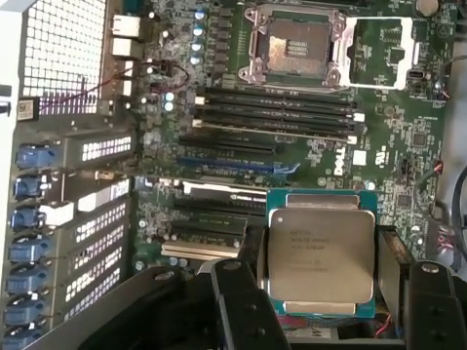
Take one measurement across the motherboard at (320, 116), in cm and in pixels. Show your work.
Real span ≈ 28.9 cm
Edge pixels: (133, 101), (442, 127)
Apparent span = √((442 - 133)² + (127 - 101)²) = 310 px
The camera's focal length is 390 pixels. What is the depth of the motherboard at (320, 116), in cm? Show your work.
Depth = focal length × real span / apparent span = 390 × 28.9 / 310 = 36.4 cm
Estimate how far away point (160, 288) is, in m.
0.096
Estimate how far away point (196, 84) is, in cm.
35.9
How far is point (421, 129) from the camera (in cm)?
35.8
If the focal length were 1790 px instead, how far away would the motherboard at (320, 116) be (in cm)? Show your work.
Depth = focal length × real span / apparent span = 1790 × 28.9 / 310 = 166.9 cm
